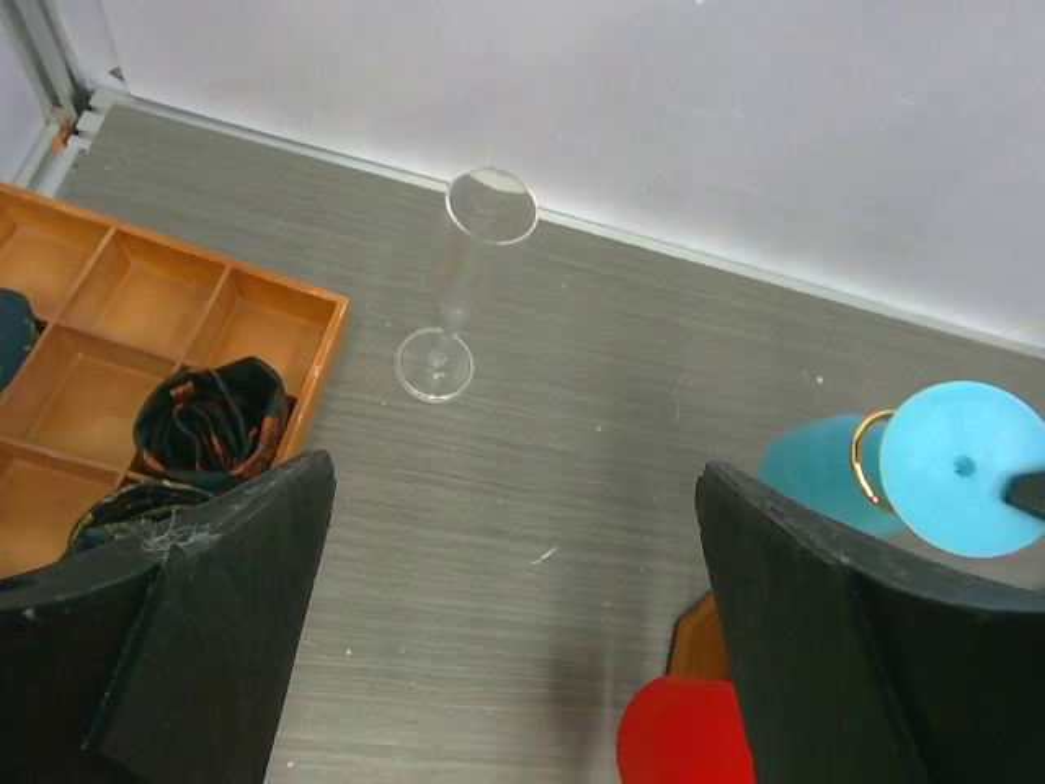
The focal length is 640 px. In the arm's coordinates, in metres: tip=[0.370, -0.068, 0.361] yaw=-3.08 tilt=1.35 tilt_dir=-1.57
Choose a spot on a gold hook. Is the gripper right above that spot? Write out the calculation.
Gold hook: at (884, 505)
Spot straight below the gripper: (380, 627)
Offset right in the image ≈ 0.192 m
Offset up in the image ≈ 0.031 m
Image right, in the arm's axes = (cos(yaw), sin(yaw)) = (cos(-3.08), sin(-3.08)) = (-0.998, -0.062)
Image up, in the arm's axes = (-sin(yaw), cos(yaw)) = (0.062, -0.998)
Move = offset right × image right + offset up × image up = 0.192 × (-0.998, -0.062) + 0.031 × (0.062, -0.998) = (-0.190, -0.043) m
Goal = tip + move = (0.370, -0.068) + (-0.190, -0.043) = (0.180, -0.111) m
Length of the move = √((-0.190)² + (-0.043)²) = 0.195 m
Lined up (within 0.02 m)? 0.195 ≥ 0.02, so no
